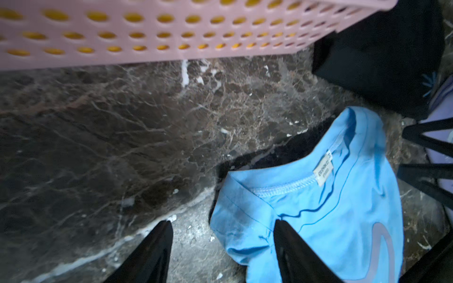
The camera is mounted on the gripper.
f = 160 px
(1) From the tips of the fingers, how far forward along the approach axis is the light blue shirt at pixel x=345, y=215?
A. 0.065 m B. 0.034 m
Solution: A. 0.065 m
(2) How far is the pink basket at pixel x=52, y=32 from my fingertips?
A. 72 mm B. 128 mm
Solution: B. 128 mm
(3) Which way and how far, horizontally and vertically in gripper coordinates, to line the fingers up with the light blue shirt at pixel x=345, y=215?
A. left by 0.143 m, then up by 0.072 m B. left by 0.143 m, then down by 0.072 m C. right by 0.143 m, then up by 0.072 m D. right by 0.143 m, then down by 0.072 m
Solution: D. right by 0.143 m, then down by 0.072 m
